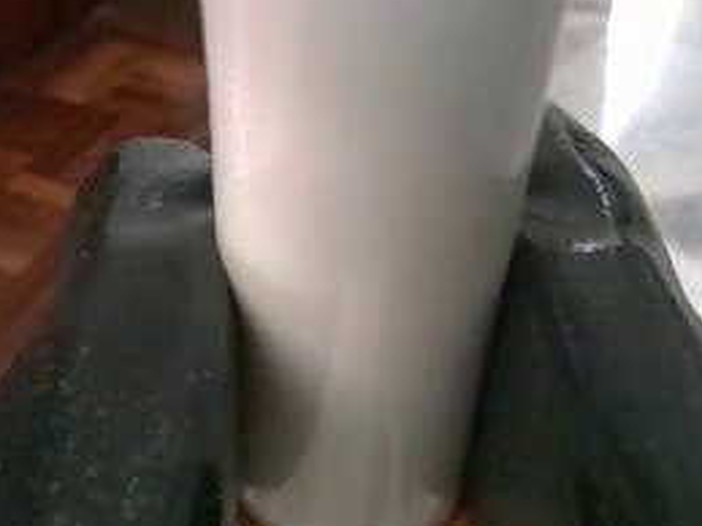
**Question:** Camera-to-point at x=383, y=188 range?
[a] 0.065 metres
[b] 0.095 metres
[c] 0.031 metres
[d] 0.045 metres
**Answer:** [a]

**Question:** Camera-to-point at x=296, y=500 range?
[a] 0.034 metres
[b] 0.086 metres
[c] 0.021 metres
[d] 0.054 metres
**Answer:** [b]

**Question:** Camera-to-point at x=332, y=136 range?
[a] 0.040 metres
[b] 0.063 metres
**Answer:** [b]

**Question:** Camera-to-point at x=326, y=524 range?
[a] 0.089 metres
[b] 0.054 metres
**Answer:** [a]

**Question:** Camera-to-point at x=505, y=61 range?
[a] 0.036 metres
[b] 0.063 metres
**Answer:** [b]

